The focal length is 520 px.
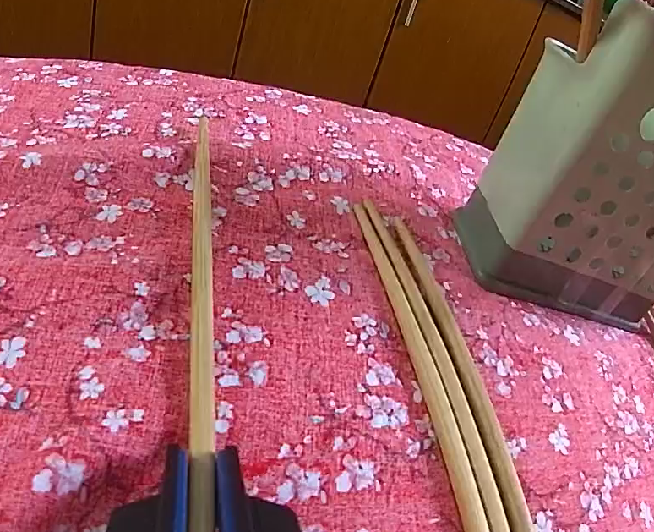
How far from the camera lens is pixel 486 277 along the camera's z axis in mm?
233

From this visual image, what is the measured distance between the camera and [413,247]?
22.4 centimetres

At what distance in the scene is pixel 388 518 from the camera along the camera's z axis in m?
0.132

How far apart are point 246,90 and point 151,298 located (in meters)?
0.181

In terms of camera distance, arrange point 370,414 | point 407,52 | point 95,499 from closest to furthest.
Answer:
point 95,499 < point 370,414 < point 407,52

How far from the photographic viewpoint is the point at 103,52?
1210 mm

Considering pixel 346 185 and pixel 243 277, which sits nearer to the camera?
pixel 243 277

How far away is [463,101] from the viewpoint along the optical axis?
4.928 feet

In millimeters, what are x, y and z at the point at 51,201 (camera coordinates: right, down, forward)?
(-100, -27, 173)

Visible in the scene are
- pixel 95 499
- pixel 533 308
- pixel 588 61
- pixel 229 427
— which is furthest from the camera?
pixel 533 308

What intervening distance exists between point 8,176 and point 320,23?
1.265 meters

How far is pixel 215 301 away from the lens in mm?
166

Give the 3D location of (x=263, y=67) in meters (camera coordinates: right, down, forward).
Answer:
(-0.148, -0.541, 1.337)

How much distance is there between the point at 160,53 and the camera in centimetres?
125.1

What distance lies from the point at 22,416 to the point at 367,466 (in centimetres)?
9.7

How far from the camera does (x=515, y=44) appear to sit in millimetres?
1385

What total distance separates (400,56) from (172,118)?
4.200 feet

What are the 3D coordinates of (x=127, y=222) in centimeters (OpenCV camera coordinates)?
(-7.2, -1.7, 17.9)

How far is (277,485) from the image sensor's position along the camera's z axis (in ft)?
0.419

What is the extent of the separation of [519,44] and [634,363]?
1411 millimetres

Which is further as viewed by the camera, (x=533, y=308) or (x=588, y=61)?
(x=533, y=308)

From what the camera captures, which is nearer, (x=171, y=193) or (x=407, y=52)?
(x=171, y=193)

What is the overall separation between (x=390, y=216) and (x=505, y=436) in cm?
11.3
